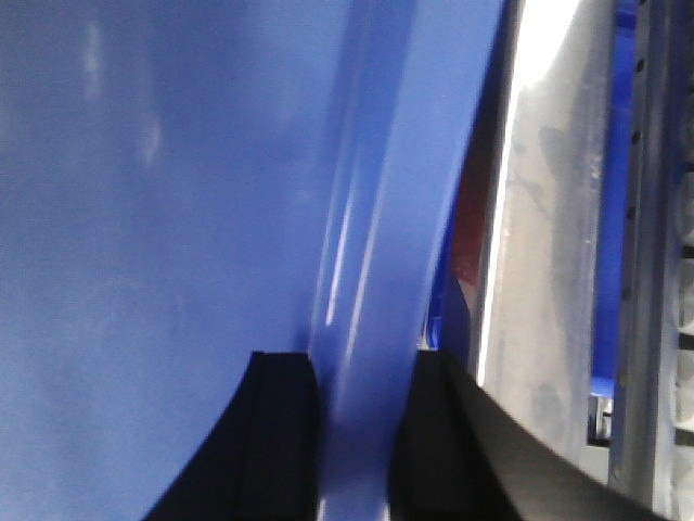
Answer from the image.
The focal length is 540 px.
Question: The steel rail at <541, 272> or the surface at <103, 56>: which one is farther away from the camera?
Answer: The steel rail at <541, 272>.

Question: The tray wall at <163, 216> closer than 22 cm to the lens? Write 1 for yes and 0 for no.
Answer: 1

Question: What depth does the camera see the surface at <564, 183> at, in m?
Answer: 0.193 m.

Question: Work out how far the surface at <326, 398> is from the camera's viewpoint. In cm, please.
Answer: 9.7 cm.

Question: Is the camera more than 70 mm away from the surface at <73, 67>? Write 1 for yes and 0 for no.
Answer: 1

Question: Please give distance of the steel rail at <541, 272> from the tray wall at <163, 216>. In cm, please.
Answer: 12.9 cm.

